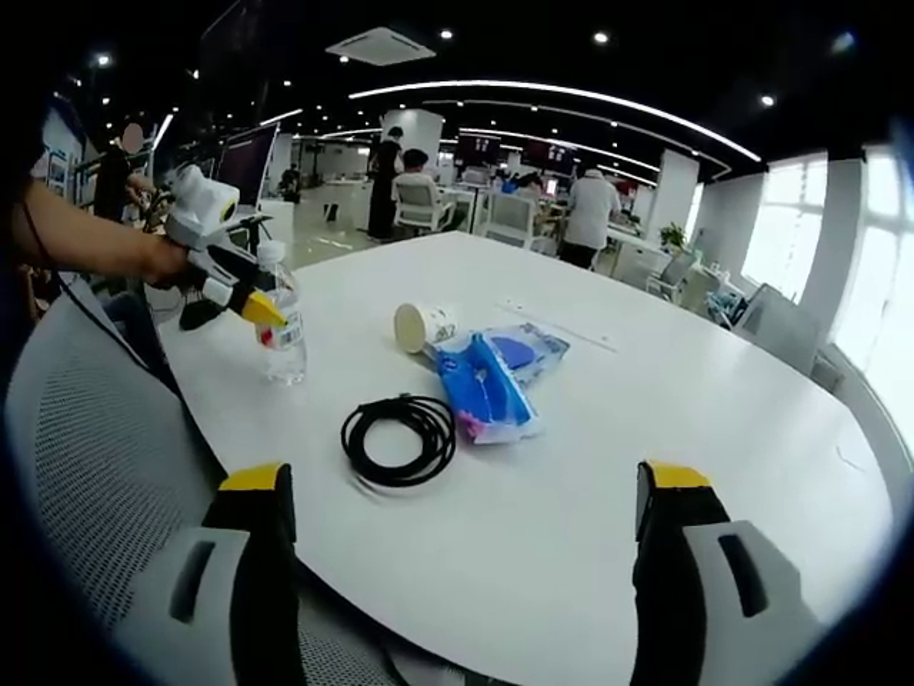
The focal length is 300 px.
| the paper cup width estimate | 6 centimetres. |
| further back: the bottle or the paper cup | The paper cup. |
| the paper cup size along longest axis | 9 centimetres. |
